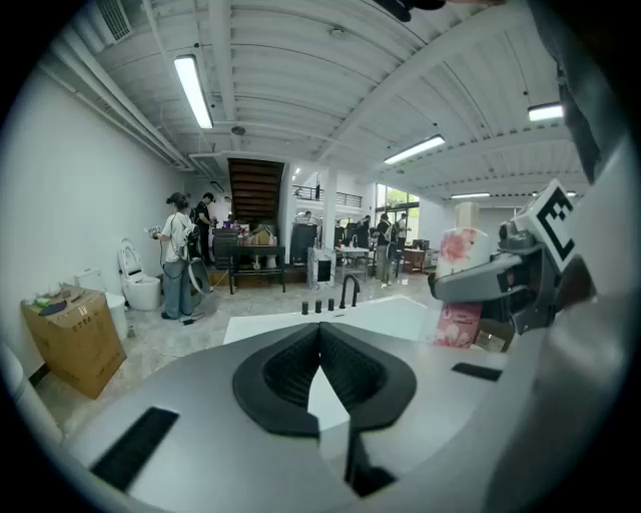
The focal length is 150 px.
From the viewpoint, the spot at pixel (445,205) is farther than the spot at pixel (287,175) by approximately 1.62 metres.
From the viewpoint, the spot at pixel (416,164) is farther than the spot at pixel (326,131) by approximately 0.65 metres.
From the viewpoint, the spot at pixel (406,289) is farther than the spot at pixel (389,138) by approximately 0.92 metres.
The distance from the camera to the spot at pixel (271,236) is 2.69 metres.
